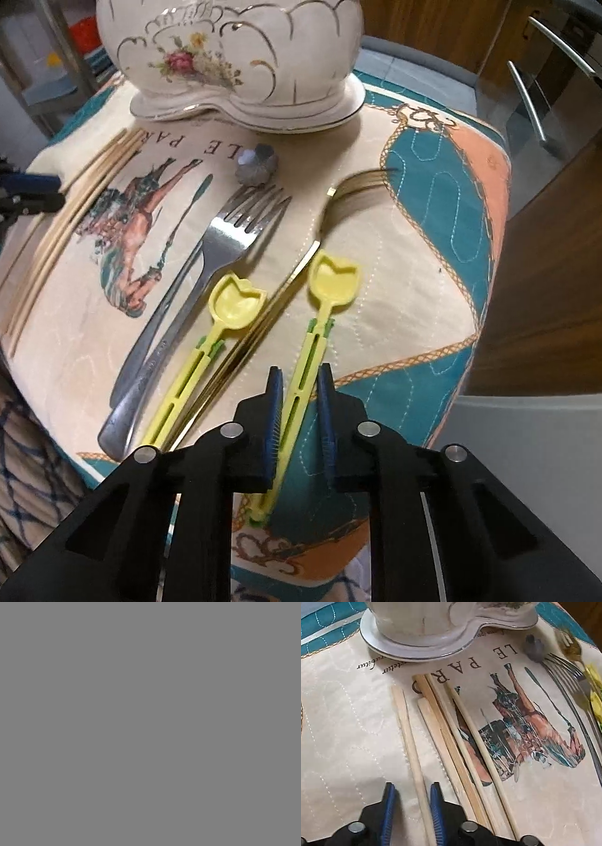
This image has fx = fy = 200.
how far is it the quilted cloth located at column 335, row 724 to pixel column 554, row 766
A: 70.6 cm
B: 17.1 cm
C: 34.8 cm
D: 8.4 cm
B
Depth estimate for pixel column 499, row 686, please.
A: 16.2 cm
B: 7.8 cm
A
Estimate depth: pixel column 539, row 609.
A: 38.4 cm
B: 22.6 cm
B
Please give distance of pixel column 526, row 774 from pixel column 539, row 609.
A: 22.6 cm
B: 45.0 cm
A
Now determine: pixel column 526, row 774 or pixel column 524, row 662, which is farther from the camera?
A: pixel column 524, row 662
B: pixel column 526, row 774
A
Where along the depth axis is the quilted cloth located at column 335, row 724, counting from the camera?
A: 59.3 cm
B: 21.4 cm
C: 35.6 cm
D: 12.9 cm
D
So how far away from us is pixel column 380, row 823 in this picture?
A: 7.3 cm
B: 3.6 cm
A
